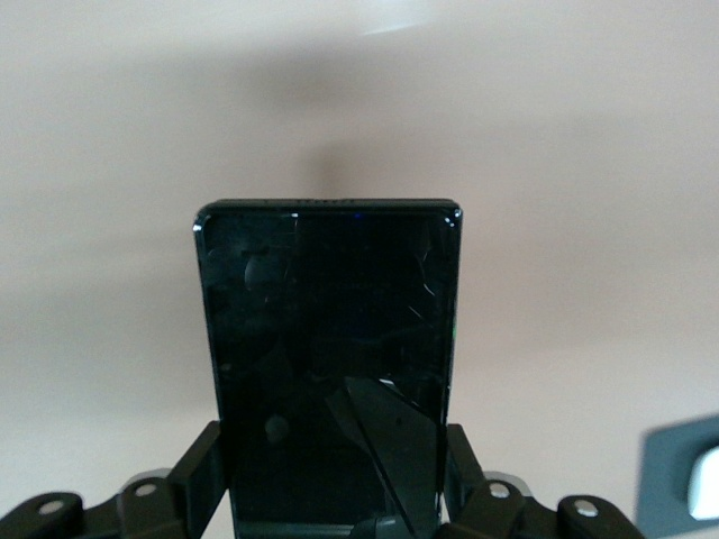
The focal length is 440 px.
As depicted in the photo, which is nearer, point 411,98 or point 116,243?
point 411,98

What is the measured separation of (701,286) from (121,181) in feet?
1.259

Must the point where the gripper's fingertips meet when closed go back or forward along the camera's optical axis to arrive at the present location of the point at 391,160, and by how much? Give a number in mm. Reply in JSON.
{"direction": "forward", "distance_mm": 77}

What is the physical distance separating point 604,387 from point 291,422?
1.026 feet

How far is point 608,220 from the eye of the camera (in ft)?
0.897

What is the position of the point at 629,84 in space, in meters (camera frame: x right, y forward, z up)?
(0.143, 0.232, 0.102)

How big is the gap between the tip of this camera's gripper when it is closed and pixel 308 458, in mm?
27

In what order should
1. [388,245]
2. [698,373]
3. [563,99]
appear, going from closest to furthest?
[388,245], [563,99], [698,373]

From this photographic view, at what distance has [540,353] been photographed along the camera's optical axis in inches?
12.84

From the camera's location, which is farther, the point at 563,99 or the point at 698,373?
the point at 698,373

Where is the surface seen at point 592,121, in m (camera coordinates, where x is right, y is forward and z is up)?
(0.128, 0.240, 0.085)

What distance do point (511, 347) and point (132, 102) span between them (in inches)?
11.23

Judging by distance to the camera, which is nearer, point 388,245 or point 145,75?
point 388,245

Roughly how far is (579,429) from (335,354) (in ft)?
1.108

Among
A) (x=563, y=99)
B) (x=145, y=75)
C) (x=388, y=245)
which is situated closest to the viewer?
(x=388, y=245)

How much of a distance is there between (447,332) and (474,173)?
0.501 ft

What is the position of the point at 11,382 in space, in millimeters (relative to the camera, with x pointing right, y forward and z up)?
(-241, 296, -74)

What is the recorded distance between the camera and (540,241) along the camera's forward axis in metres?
0.277

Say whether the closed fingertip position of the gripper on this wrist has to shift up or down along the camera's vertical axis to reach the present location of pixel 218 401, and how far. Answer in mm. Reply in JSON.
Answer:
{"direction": "up", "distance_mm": 22}

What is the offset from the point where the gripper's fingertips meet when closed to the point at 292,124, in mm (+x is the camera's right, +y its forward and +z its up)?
(-27, 63, 141)

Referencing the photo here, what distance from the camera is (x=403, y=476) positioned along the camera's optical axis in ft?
0.455

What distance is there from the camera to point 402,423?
0.133 m

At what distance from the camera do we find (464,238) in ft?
0.889

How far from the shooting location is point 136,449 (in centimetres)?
34.1

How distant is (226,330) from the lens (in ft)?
0.414

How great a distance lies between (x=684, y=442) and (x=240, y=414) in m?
0.442

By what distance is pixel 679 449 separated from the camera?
0.404m
